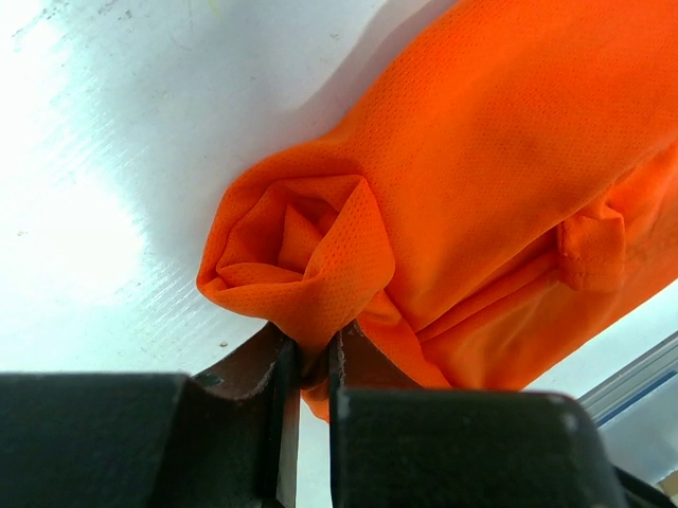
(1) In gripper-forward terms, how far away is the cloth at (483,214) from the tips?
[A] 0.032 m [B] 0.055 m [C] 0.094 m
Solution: [A] 0.032 m
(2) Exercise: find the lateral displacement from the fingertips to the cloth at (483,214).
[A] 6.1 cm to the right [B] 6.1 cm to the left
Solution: [A] 6.1 cm to the right
